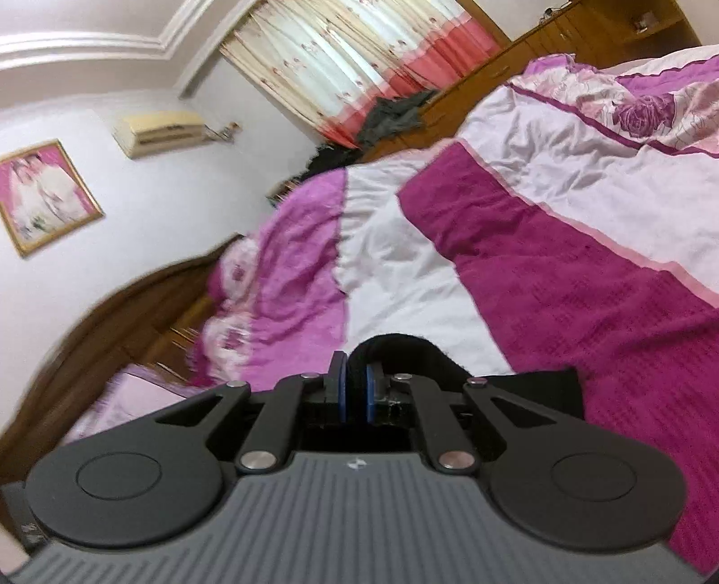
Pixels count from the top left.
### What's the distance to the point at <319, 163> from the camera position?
The point at <319, 163> sits about 251.8 centimeters away.

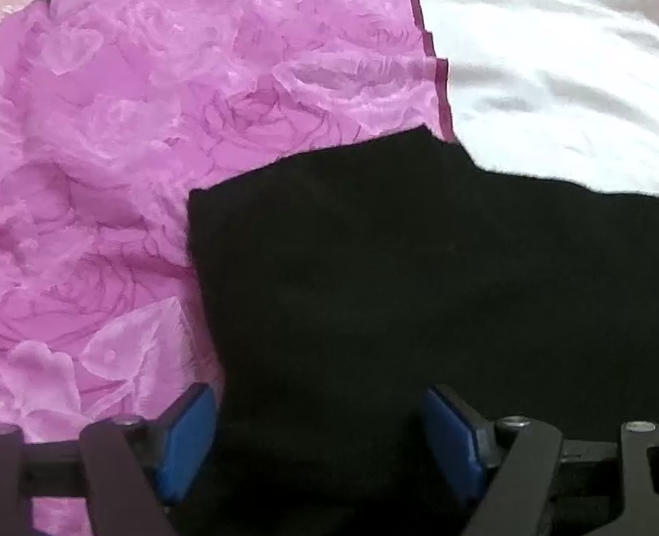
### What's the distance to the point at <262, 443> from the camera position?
The point at <262, 443> sits about 15.3 centimeters away.

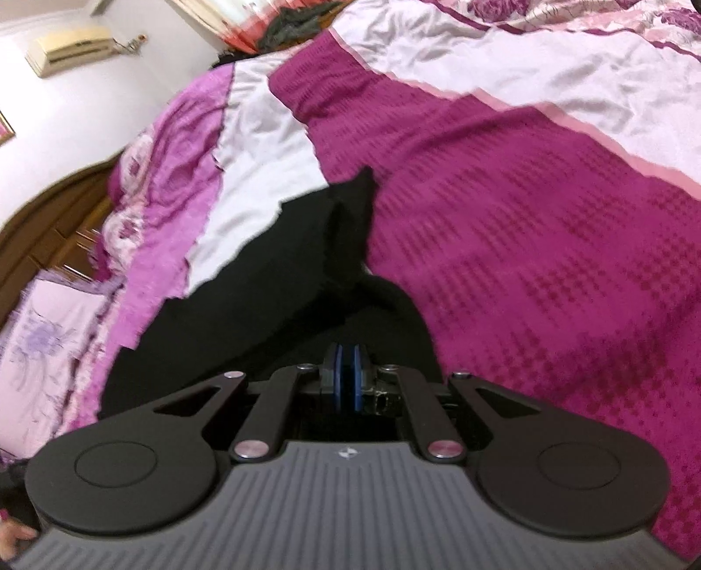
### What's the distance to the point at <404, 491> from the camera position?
The point at <404, 491> sits about 4.4 centimeters away.

